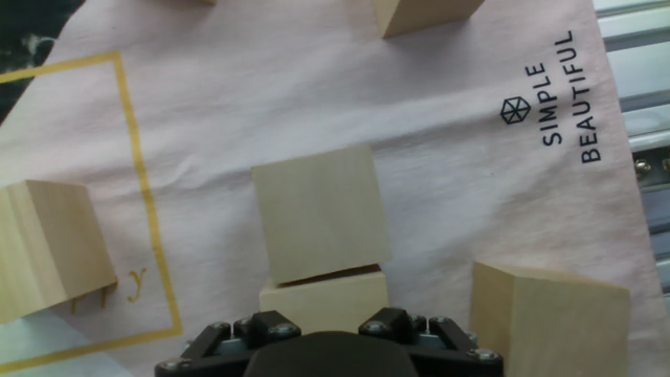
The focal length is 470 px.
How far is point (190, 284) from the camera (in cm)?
27.9
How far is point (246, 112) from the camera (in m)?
0.286
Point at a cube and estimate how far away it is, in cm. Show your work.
Location: (317, 190)
Opposite edges: (263, 226), (381, 202)
Size in the image = √((381 − 263)² + (226 − 202)²) = 120 px
True size ≈ 5.8 cm
Distance = focal length × true size ÷ size in the image = 470 × 5.8 ÷ 120 = 22.7 cm
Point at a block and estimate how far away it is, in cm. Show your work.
Location: (54, 258)
Opposite edges: (20, 182), (59, 303)
Size in the image = √((59 − 20)² + (303 − 182)²) = 127 px
True size ≈ 5.9 cm
Distance = focal length × true size ÷ size in the image = 470 × 5.9 ÷ 127 = 21.8 cm
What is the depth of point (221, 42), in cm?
28.7
